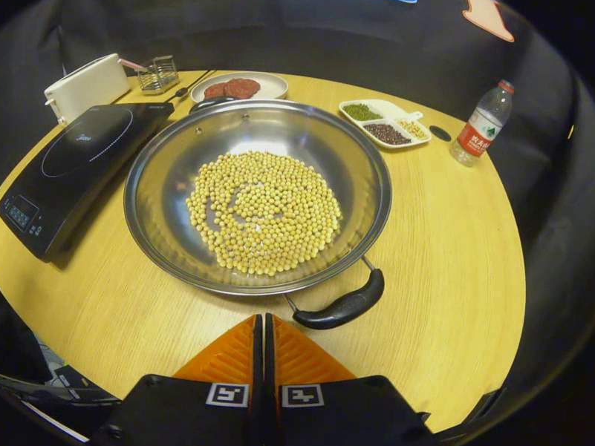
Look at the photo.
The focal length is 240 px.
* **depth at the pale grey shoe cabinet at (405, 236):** pale grey shoe cabinet not found
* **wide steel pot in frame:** yep
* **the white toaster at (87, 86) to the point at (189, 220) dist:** 21.1 in
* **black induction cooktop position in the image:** (76, 159)
